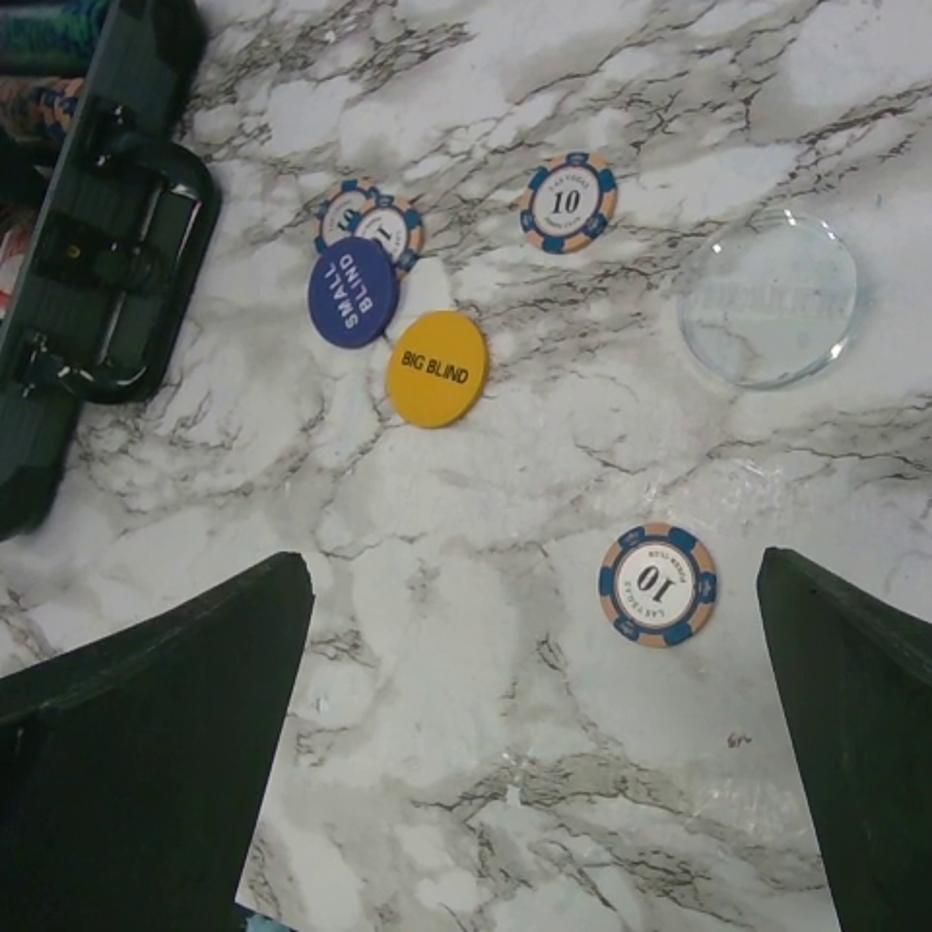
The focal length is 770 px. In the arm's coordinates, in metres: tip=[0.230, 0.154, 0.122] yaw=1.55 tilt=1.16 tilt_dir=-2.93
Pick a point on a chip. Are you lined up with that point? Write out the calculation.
Chip: pixel (657, 577)
Where the gripper would land, going straight down: (703, 599)
Error right in the picture ~ -0.015 m
Error up in the picture ~ 0.008 m
Picture right, in the arm's axes = (cos(yaw), sin(yaw)) = (cos(1.55), sin(1.55)) = (0.021, 1.000)
Picture up, in the arm's axes = (-sin(yaw), cos(yaw)) = (-1.000, 0.021)
Move = error right * picture right + error up * picture up = -0.015 * (0.021, 1.000) + 0.008 * (-1.000, 0.021) = (-0.008, -0.015) m
Goal = tip + move = (0.230, 0.154) + (-0.008, -0.015) = (0.222, 0.139) m
Length of the move = sqrt((-0.008)**2 + (-0.015)**2) = 0.017 m
Lined up (within 0.02 m)? 0.017 < 0.02, so yes
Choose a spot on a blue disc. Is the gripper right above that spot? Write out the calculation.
Blue disc: pixel (354, 286)
Where the gripper would land, going straight down: (703, 599)
Error right in the picture ~ -0.145 m
Error up in the picture ~ 0.138 m
Picture right, in the arm's axes = (cos(yaw), sin(yaw)) = (cos(1.55), sin(1.55)) = (0.021, 1.000)
Picture up, in the arm's axes = (-sin(yaw), cos(yaw)) = (-1.000, 0.021)
Move = error right * picture right + error up * picture up = -0.145 * (0.021, 1.000) + 0.138 * (-1.000, 0.021) = (-0.141, -0.142) m
Goal = tip + move = (0.230, 0.154) + (-0.141, -0.142) = (0.089, 0.012) m
Length of the move = sqrt((-0.141)**2 + (-0.142)**2) = 0.200 m
Lined up (within 0.02 m)? 0.200 >= 0.02, so no
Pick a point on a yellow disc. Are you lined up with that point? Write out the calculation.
Yellow disc: pixel (439, 360)
Where the gripper would land, going straight down: (703, 599)
Error right in the picture ~ -0.102 m
Error up in the picture ~ 0.098 m
Picture right, in the arm's axes = (cos(yaw), sin(yaw)) = (cos(1.55), sin(1.55)) = (0.021, 1.000)
Picture up, in the arm's axes = (-sin(yaw), cos(yaw)) = (-1.000, 0.021)
Move = error right * picture right + error up * picture up = -0.102 * (0.021, 1.000) + 0.098 * (-1.000, 0.021) = (-0.100, -0.100) m
Goal = tip + move = (0.230, 0.154) + (-0.100, -0.100) = (0.130, 0.054) m
Length of the move = sqrt((-0.100)**2 + (-0.100)**2) = 0.141 m
Lined up (within 0.02 m)? 0.141 >= 0.02, so no
